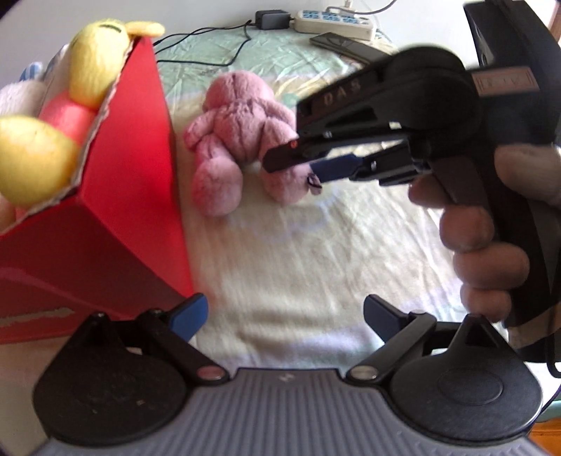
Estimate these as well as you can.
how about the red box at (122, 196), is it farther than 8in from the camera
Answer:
no
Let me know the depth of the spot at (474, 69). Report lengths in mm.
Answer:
about 70mm
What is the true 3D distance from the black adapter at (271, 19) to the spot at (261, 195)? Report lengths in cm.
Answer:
about 44.0cm
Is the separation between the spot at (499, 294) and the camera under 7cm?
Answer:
no
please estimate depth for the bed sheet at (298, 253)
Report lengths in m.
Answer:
about 0.186m
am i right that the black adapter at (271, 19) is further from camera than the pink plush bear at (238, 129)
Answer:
yes
